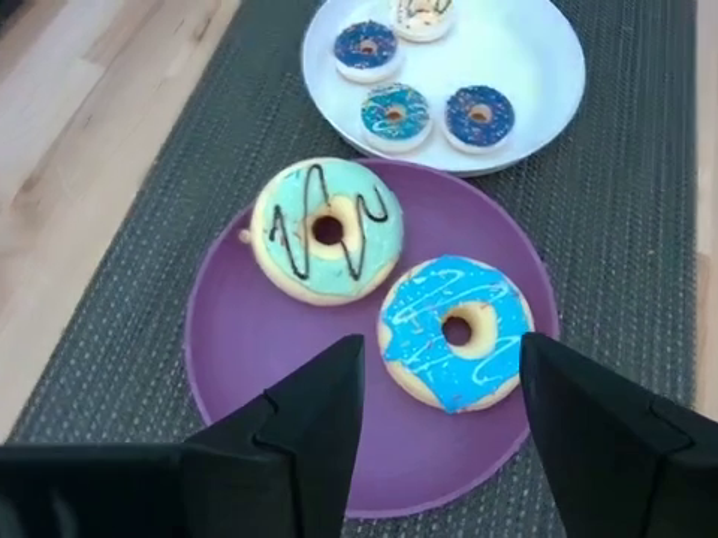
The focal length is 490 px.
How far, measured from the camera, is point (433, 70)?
1.157 feet

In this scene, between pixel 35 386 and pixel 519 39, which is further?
pixel 519 39

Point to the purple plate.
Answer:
(244, 396)

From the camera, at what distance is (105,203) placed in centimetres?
32.3

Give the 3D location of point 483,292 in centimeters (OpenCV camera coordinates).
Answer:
(6.6, 1.2, 25.0)

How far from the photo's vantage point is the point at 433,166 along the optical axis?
309mm

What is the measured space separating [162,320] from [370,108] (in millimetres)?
184

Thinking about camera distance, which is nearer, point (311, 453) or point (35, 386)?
point (311, 453)

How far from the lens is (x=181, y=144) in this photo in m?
0.339

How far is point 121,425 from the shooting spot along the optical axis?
0.267m

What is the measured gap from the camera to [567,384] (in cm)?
7.7

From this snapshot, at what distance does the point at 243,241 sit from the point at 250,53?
173 mm

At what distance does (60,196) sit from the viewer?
32.7 cm

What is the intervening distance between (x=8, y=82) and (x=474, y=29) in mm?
343

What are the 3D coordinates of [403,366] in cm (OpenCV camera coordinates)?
(2.2, 4.8, 23.7)

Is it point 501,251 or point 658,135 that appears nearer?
point 501,251

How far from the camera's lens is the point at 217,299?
0.273 metres

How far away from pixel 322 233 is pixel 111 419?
0.149 metres
